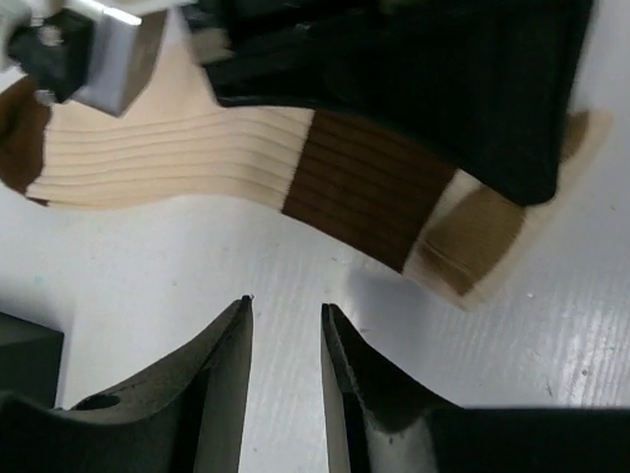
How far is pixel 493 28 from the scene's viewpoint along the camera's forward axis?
0.444ft

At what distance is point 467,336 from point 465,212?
0.170ft

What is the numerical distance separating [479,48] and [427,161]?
0.07 meters

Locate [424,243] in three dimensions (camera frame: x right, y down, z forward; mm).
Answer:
(44, 3, 198)

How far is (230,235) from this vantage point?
0.778 ft

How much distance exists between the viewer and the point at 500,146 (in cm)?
16.1

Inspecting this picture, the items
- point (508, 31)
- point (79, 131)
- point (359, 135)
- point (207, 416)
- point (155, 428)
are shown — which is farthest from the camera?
point (79, 131)

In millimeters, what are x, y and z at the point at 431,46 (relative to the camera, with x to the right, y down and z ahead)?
(33, -53, 140)

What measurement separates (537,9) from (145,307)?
0.701 ft

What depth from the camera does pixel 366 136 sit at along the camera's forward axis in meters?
0.21

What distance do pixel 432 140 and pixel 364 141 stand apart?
0.186ft

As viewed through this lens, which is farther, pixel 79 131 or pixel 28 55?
pixel 79 131

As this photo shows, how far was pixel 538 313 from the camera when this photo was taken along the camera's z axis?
19.4 centimetres

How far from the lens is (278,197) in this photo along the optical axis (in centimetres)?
22.9

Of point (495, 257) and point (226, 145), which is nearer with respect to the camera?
point (495, 257)

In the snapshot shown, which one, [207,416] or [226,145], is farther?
[226,145]

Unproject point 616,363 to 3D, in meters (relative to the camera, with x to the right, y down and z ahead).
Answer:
(0.115, 0.049, 0.185)

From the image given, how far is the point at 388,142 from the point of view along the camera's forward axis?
0.21 meters

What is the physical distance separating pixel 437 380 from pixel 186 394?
0.498ft

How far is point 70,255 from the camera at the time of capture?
267 mm

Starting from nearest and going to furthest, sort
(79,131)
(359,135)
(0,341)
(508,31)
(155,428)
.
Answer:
(155,428), (508,31), (359,135), (0,341), (79,131)

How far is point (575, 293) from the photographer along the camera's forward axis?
0.19 metres
